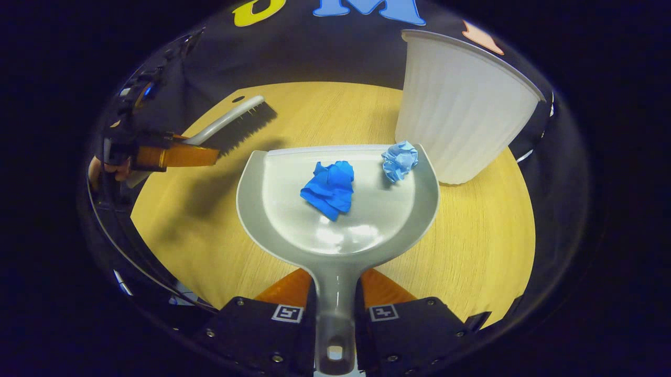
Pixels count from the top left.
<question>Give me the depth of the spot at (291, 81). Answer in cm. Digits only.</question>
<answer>46.2</answer>
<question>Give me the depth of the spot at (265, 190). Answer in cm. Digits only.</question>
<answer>18.2</answer>
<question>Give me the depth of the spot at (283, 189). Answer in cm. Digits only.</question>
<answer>18.2</answer>
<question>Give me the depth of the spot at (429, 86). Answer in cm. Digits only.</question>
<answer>12.6</answer>
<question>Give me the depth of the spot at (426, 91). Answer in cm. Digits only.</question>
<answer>13.5</answer>
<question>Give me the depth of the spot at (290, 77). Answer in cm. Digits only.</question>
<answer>44.3</answer>
